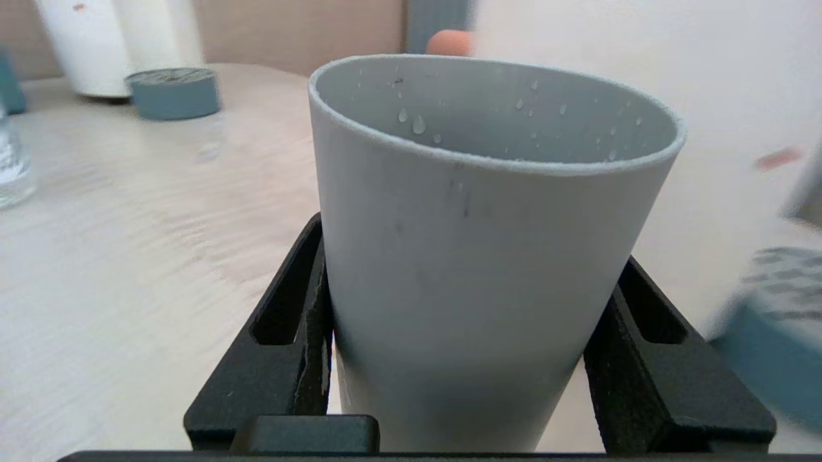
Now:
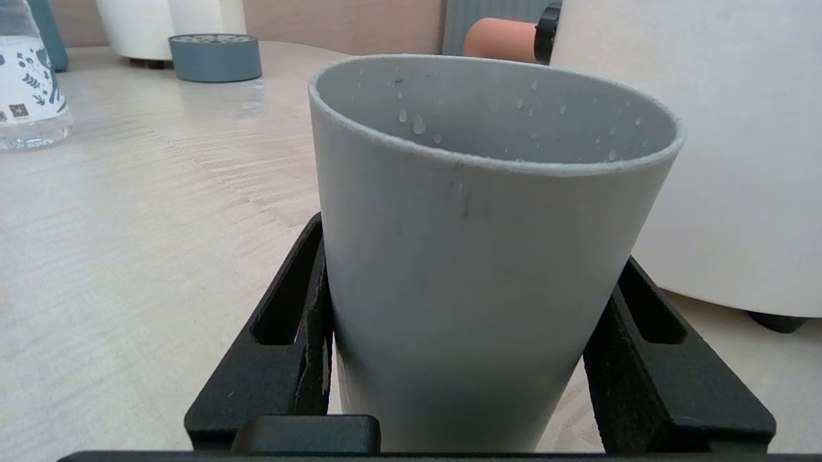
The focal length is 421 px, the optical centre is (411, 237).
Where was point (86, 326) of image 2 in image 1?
[58, 395]
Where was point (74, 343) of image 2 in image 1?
[48, 413]
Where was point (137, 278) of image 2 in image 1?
[102, 344]
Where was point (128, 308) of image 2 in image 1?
[95, 375]
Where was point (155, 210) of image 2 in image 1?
[116, 272]
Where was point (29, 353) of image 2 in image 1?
[8, 425]
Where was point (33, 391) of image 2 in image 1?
[14, 460]
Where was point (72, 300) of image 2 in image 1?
[44, 371]
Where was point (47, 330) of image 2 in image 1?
[23, 402]
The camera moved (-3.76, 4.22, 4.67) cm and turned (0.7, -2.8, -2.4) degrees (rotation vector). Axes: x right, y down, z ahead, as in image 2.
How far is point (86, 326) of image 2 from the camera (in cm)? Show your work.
In image 1: (58, 395)
Lens distortion: small
Without the rotation = (58, 395) rotated by (-0.7, 2.8, 2.4) degrees = (84, 381)
Disparity in y = 381 - 326 = 55 px
Pixels from centre = 381 - 237 = 144 px
Depth = (focal length × move down - pixels from centre × move ahead) / disparity = (421 × 4.22 - 144 × 4.67) / 55 = (1776.62 - 672.48) / 55 = 1104.14 / 55 = 20.1 cm
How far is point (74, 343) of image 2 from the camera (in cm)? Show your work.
In image 1: (48, 413)
Lens distortion: small
Without the rotation = (48, 413) rotated by (-0.7, 2.8, 2.4) degrees = (74, 397)
Disparity in y = 397 - 343 = 54 px
Pixels from centre = 397 - 237 = 160 px
Depth = (focal length × move down - pixels from centre × move ahead) / disparity = (421 × 4.22 - 160 × 4.67) / 54 = (1776.62 - 747.2) / 54 = 1029.42 / 54 = 19.1 cm
